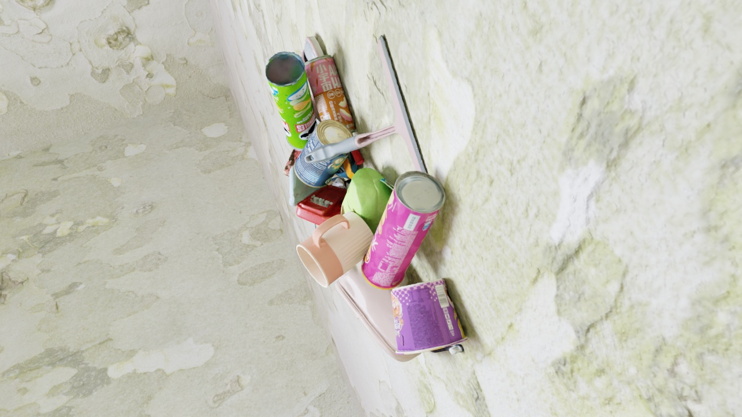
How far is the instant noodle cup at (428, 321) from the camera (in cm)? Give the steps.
Opposite edges: (396, 348), (466, 336)
Physical size across the line of sight: about 10.8 cm
Size in pixels = sqrt((466 - 396)^2 + (348 - 336)^2) = 71 px
Focal length: about 530 px
Distance from the camera = focal length * physical size / size in pixels = 530 * 10.8 / 71 = 80.6 cm
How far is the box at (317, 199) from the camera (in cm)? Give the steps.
Opposite edges: (289, 173), (345, 195)
Physical size across the line of sight: about 12.2 cm
Size in pixels = sqrt((345 - 289)^2 + (195 - 173)^2) = 60 px
Distance from the camera = focal length * physical size / size in pixels = 530 * 12.2 / 60 = 107.8 cm
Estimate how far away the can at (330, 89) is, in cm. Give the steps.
Opposite edges: (326, 55), (352, 132)
Physical size across the line of sight: about 15.1 cm
Size in pixels = sqrt((352 - 326)^2 + (132 - 55)^2) = 81 px
Distance from the camera = focal length * physical size / size in pixels = 530 * 15.1 / 81 = 98.8 cm
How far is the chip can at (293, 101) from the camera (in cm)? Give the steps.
Opposite edges: (274, 54), (304, 146)
Physical size across the line of sight: about 18.2 cm
Size in pixels = sqrt((304 - 274)^2 + (146 - 54)^2) = 97 px
Distance from the camera = focal length * physical size / size in pixels = 530 * 18.2 / 97 = 99.4 cm
